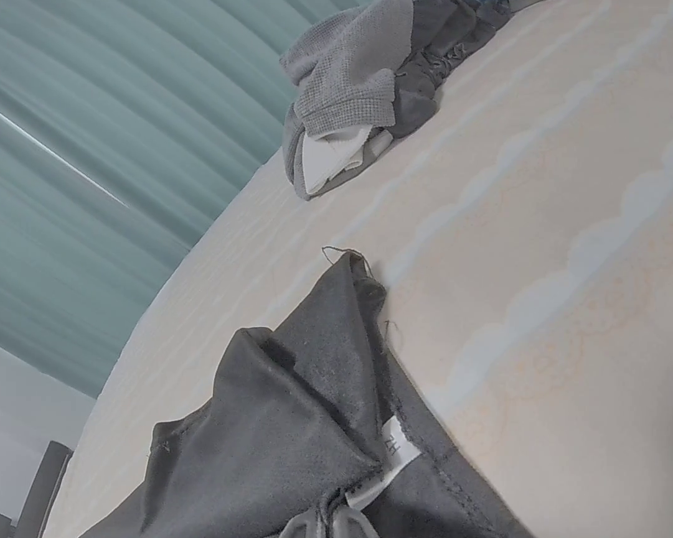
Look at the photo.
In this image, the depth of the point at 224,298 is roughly 36.9 cm.
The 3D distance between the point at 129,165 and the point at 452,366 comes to 174.6 cm.
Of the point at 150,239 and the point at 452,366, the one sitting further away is the point at 150,239.
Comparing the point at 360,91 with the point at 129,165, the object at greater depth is the point at 129,165.
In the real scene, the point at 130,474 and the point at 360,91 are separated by 42.8 cm, point to point.
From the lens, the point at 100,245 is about 154.1 cm away.
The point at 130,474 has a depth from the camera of 25.5 cm.
